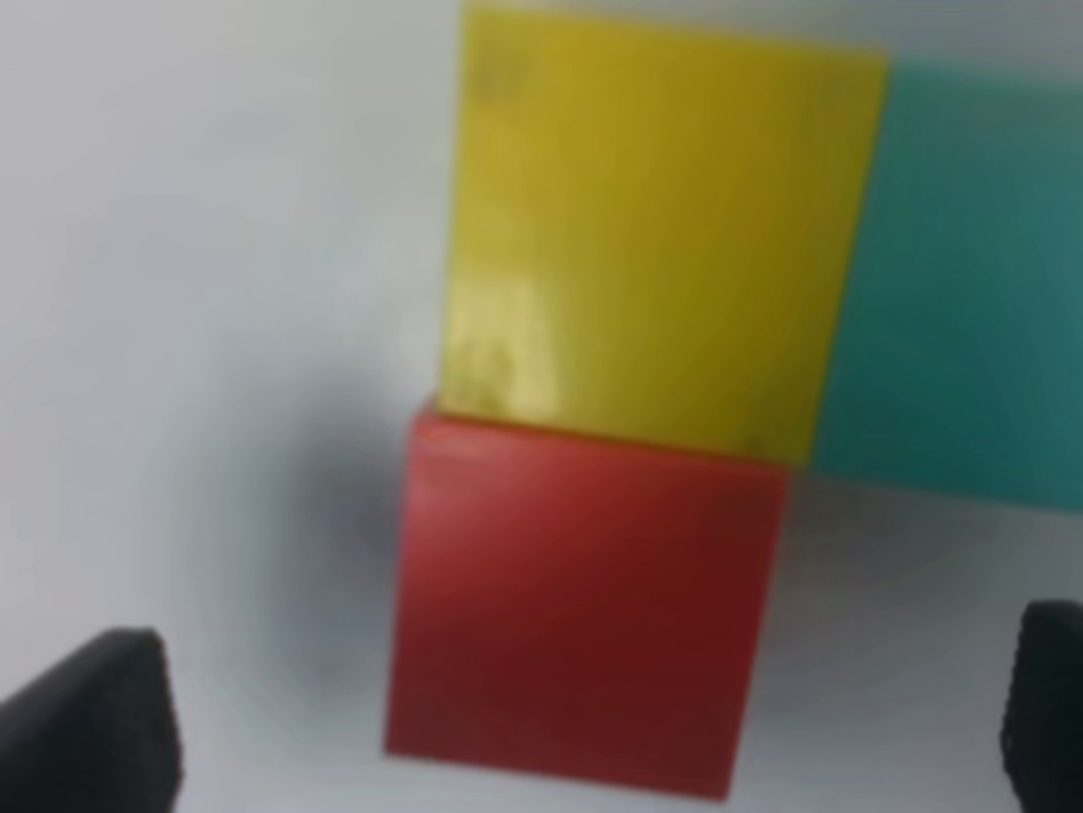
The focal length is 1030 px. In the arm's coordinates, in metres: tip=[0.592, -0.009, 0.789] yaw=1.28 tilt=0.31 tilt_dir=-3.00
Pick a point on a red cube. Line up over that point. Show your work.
Red cube: at (584, 576)
Spot straight below the gripper: (566, 664)
Offset right in the image ≈ 0.002 m
Offset up in the image ≈ 0.013 m
Image right, in the arm's axes = (cos(yaw), sin(yaw)) = (cos(1.28), sin(1.28)) = (0.287, 0.958)
Image up, in the arm's axes = (-sin(yaw), cos(yaw)) = (-0.958, 0.287)
Move = offset right × image right + offset up × image up = 0.002 × (0.287, 0.958) + 0.013 × (-0.958, 0.287) = (-0.012, 0.006) m
Goal = tip + move = (0.592, -0.009) + (-0.012, 0.006) = (0.580, -0.003) m
Distance to move = √((-0.012)² + 0.006²) = 0.013 m
Already lined up (within 0.02 m)? 0.013 < 0.02, so yes
